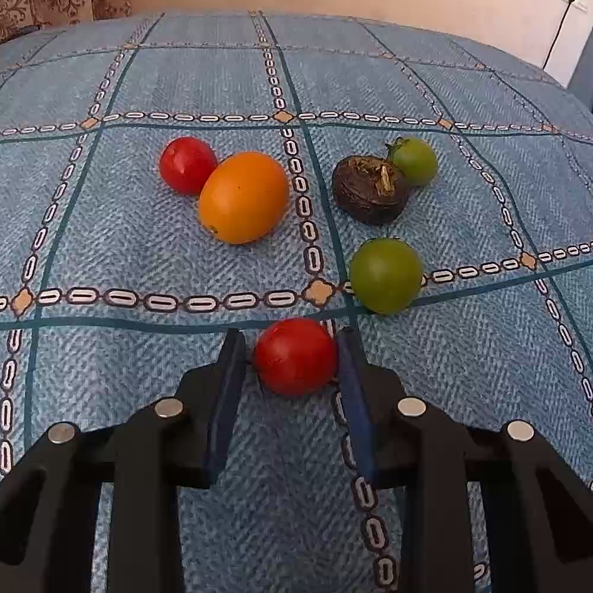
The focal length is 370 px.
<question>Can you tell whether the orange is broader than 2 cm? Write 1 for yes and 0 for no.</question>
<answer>1</answer>
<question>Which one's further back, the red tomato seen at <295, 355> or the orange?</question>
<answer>The orange.</answer>
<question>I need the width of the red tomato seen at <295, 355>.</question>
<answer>About 2.7 cm.</answer>
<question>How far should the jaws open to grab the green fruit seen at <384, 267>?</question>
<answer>About 2.8 cm.</answer>
